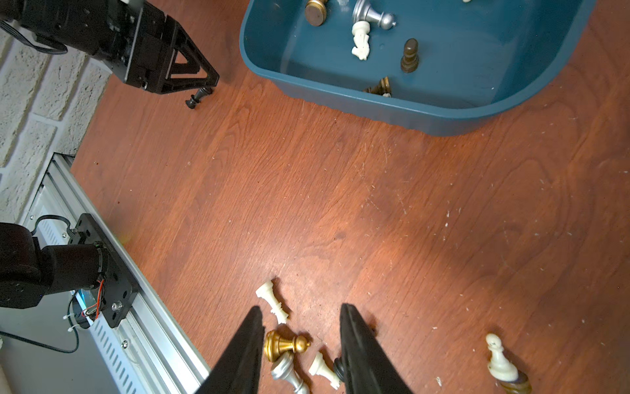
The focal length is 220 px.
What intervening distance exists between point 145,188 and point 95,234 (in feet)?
0.40

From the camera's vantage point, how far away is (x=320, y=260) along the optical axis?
223mm

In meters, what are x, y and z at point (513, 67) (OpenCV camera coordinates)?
(0.167, -0.095, 0.177)

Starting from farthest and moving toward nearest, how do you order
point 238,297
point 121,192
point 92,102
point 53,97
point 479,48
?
point 92,102, point 53,97, point 121,192, point 238,297, point 479,48

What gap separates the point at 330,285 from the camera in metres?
0.21

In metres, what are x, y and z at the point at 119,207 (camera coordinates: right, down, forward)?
(-0.317, 0.020, 0.376)

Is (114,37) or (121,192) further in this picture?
(121,192)

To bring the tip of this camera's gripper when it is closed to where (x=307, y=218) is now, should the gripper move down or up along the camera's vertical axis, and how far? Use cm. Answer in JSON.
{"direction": "up", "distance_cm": 2.7}

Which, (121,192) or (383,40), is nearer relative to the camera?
(383,40)

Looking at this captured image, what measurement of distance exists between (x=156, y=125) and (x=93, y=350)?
1.112ft

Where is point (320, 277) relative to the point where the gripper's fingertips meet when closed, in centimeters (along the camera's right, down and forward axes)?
(1.4, 2.7, 12.5)

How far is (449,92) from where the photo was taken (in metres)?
0.19

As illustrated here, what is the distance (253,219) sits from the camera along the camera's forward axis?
0.26m

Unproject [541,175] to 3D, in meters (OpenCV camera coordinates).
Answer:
(0.177, -0.013, 0.165)

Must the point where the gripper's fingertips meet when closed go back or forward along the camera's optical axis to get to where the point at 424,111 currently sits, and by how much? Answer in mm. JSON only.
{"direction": "forward", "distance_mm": 47}

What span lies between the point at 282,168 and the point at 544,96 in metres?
0.23

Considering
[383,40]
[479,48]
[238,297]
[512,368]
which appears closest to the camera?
[512,368]

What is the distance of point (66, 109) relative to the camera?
0.47 meters

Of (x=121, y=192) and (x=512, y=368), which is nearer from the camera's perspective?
(x=512, y=368)

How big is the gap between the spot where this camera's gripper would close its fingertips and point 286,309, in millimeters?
149

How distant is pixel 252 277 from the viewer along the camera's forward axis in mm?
252

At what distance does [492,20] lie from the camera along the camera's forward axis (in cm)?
18.9

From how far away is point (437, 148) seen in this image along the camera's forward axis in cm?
19.4

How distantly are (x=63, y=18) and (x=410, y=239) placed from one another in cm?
33.5

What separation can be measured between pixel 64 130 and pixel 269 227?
570 mm

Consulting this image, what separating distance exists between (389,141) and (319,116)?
0.08 m

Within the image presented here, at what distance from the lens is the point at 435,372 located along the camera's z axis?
17.3cm
